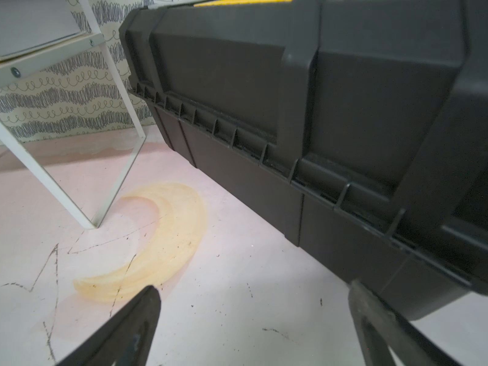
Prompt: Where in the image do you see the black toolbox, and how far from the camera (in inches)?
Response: (x=310, y=127), 4.5 inches

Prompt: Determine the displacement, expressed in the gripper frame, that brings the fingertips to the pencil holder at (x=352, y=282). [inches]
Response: Pencil holder not found.

